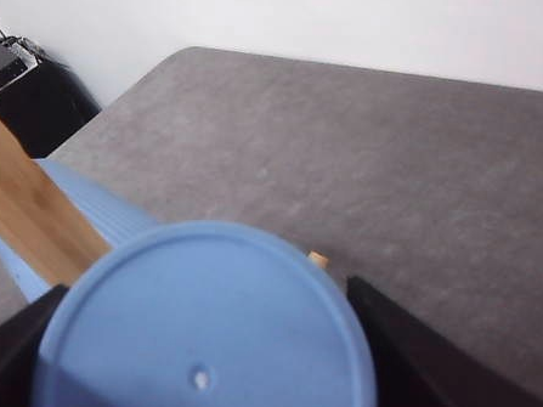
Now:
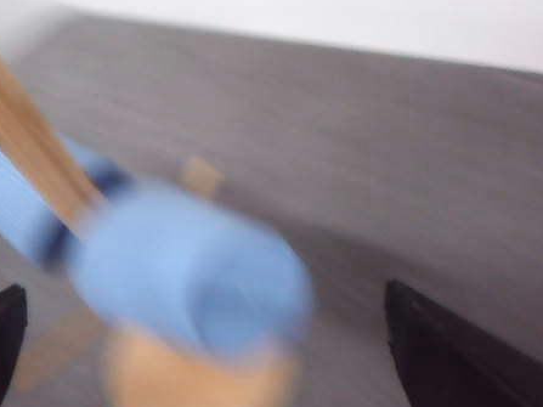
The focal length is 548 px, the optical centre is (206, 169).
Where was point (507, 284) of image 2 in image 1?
out of view
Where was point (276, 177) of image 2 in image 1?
[432, 276]
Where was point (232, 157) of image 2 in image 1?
[374, 243]
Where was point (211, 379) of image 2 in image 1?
out of view
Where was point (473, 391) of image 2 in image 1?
on the gripper
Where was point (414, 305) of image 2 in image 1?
on the gripper
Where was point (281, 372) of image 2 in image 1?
out of view
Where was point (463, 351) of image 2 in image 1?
on the gripper
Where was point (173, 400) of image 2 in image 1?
out of view
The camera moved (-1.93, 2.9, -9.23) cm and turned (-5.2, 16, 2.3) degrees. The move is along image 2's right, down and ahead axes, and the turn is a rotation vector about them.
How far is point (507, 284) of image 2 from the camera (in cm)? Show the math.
In image 1: out of view, so can't triangulate
Estimated depth ~ 42.3 cm
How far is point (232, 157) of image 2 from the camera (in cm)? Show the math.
In image 1: (374, 243)
Lens distortion: small
Without the rotation = (374, 243) rotated by (5.2, -16, -2.3) degrees = (217, 187)
Disparity in y = 187 - 157 = 30 px
Pixels from centre = 187 - 169 = 18 px
Depth = (focal length * move down - pixels from centre * move ahead) / disparity = (548 * 2.9 - 18 * (-9.23)) / 30 = (1589.2 - (-166.14)) / 30 = 1755.34 / 30 = 58.5 cm
